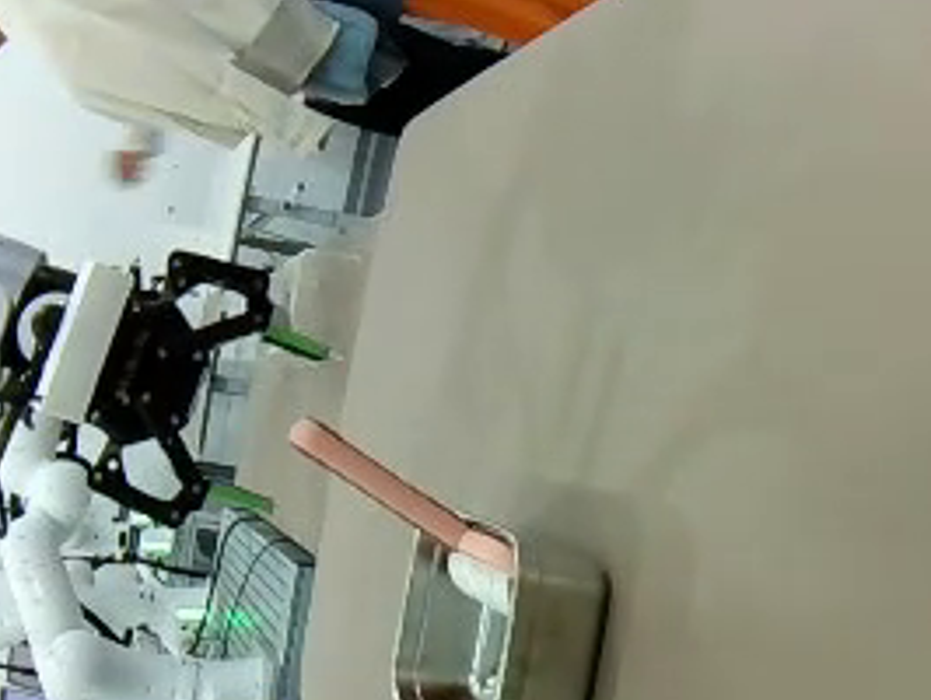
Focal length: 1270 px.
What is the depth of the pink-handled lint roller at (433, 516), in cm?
67.4
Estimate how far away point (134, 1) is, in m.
1.655
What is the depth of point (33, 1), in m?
1.642
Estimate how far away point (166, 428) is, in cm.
65.1
